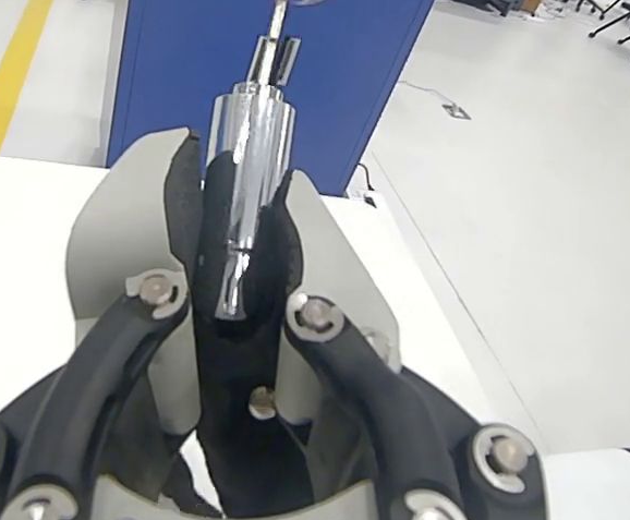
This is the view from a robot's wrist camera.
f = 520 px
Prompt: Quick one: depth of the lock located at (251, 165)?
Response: Maybe 11.2 centimeters.

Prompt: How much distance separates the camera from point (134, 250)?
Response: Maybe 9.1 centimeters.

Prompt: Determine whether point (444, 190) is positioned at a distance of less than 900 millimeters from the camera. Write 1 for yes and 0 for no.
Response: 0

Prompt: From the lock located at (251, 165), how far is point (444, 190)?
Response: roughly 207.3 centimeters

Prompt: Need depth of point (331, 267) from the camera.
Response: 10.0 centimeters or so.

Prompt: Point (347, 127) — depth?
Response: Roughly 127.0 centimeters.

